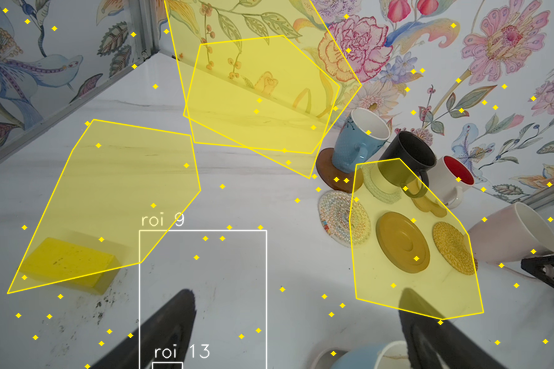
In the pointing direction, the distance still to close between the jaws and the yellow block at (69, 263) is 7.8 cm.
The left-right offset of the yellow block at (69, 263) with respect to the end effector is 20.8 cm left.
